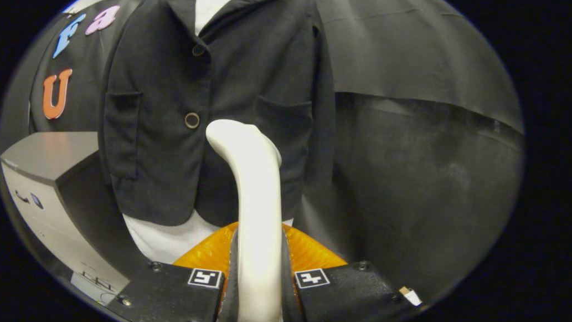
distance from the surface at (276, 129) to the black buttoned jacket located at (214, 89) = 10.9 centimeters
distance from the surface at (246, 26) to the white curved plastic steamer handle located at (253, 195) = 25.8 centimeters
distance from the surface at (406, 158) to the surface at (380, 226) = 25.6 centimeters
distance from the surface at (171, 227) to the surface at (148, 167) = 14.1 centimeters
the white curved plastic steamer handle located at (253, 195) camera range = 11.9 centimeters
